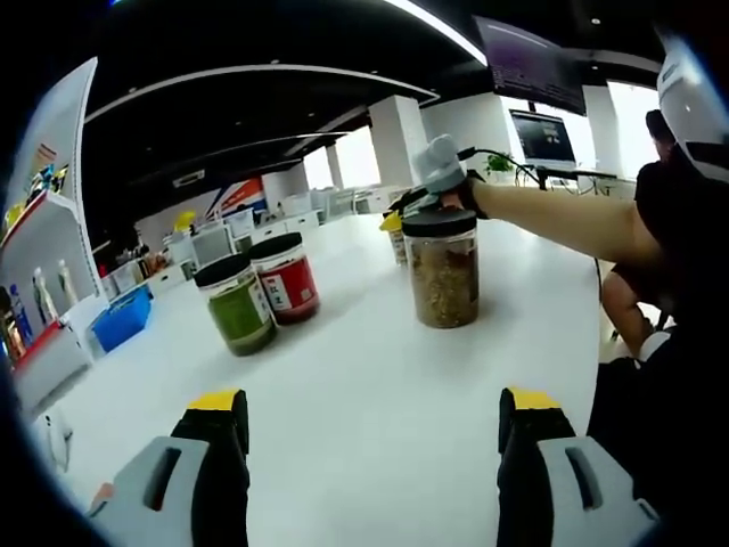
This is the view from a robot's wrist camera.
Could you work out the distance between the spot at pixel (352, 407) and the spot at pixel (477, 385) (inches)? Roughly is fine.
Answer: 4
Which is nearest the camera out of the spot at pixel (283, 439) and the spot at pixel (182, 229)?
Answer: spot at pixel (283, 439)
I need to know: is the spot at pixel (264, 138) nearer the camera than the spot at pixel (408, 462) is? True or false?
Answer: false
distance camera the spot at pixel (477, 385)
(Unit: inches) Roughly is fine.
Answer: 7
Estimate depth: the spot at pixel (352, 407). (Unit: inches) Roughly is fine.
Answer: 7
